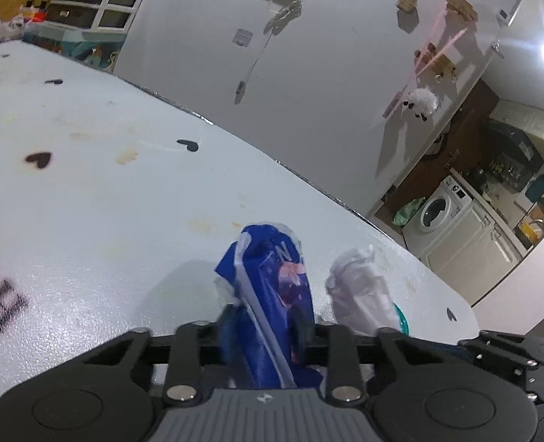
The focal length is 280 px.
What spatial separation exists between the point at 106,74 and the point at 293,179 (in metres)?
0.38

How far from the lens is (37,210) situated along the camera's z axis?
14.7 centimetres

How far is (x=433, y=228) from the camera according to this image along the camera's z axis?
2268mm

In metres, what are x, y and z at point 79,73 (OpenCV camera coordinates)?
(-0.319, -0.261, 0.339)

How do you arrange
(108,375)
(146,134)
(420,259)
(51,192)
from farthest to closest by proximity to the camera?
1. (420,259)
2. (146,134)
3. (51,192)
4. (108,375)

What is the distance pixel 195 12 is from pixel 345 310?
1.02 m

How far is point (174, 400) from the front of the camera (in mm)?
52

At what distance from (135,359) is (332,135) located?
879mm

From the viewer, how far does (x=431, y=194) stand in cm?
278.3

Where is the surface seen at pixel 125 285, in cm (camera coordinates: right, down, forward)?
(-8.9, 3.8, 14.9)

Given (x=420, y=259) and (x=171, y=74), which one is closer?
(x=171, y=74)

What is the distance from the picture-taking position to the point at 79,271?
0.451 ft

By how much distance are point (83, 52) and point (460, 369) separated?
1139mm

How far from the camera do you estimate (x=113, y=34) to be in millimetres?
744

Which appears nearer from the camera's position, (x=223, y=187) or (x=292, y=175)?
(x=223, y=187)

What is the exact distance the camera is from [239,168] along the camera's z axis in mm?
327

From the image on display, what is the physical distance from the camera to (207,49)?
80.5cm

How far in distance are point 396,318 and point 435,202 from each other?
109.12 inches

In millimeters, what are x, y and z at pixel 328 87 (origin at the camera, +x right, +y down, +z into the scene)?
(175, -417, 785)

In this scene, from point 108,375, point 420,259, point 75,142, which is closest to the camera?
point 108,375

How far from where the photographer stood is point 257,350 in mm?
115

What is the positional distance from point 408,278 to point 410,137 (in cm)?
62.3

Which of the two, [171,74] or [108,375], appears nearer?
[108,375]
